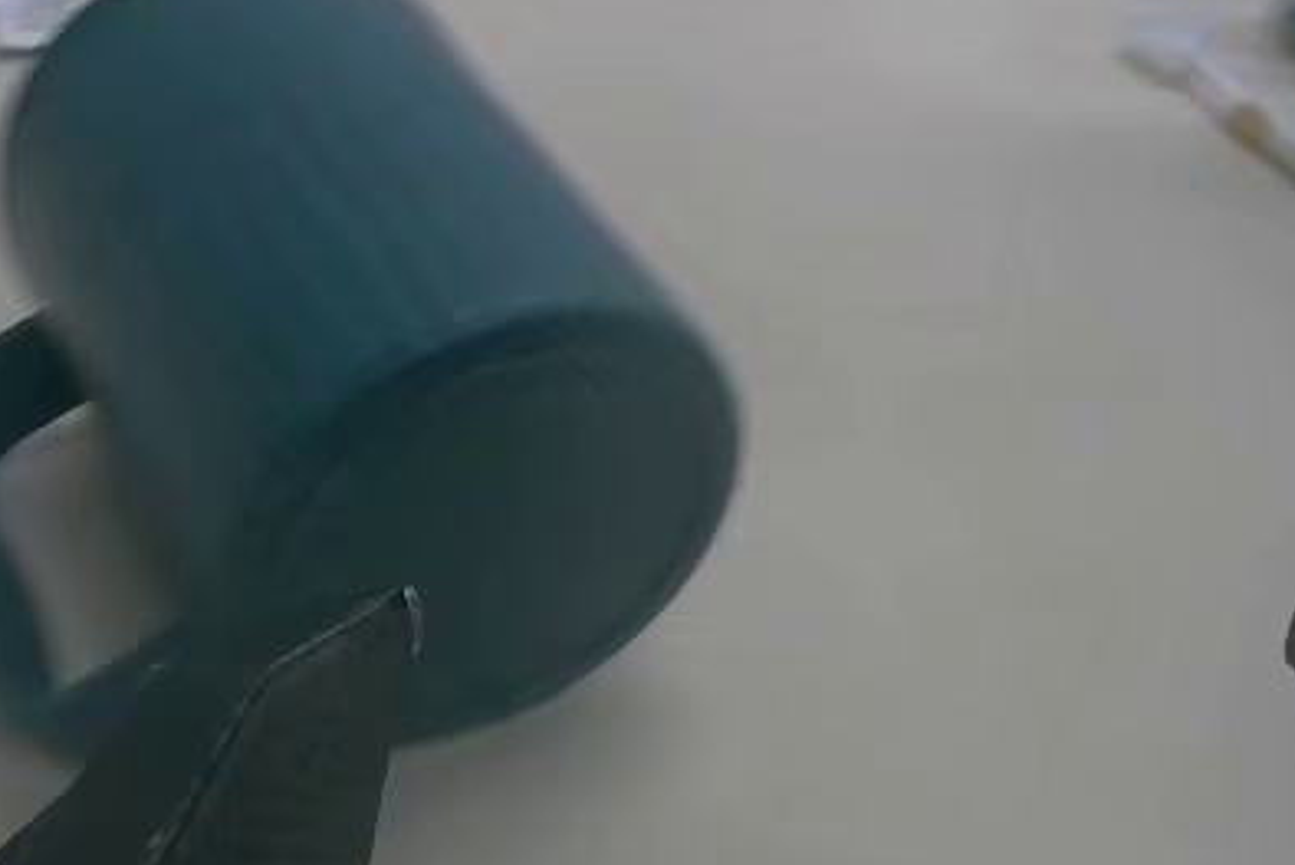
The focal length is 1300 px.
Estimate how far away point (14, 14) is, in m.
0.298
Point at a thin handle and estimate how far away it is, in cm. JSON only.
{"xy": [14, 386], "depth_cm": 17.8}
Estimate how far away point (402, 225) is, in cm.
14.3
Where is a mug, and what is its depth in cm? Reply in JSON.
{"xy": [363, 346], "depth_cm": 13.2}
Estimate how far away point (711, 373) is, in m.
0.158
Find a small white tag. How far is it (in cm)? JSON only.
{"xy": [27, 1], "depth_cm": 30.3}
